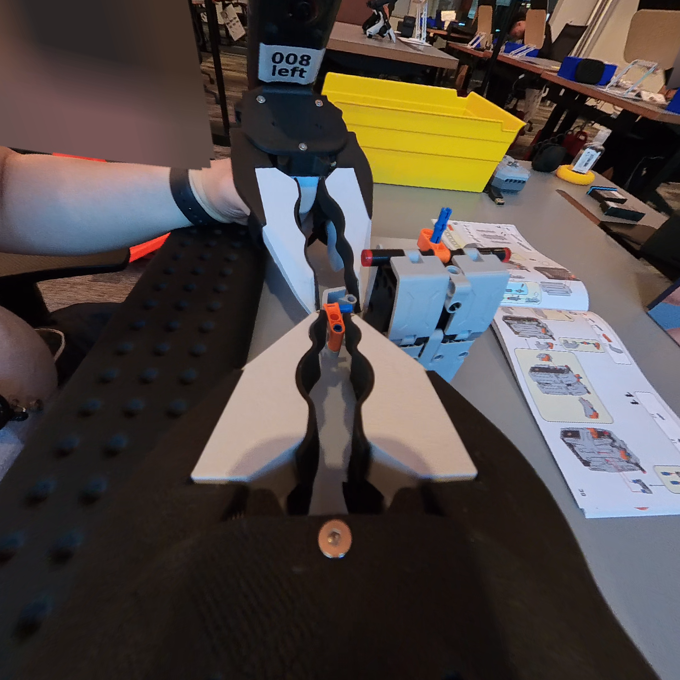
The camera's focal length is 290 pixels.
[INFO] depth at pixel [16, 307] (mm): 421
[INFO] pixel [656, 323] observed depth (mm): 308
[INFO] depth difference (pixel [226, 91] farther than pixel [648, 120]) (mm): 1949
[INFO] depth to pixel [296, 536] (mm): 50
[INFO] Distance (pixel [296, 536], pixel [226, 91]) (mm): 4916
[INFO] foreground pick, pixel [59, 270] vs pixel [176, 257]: pixel [176, 257]
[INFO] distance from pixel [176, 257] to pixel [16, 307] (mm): 366
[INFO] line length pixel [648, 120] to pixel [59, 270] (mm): 2705
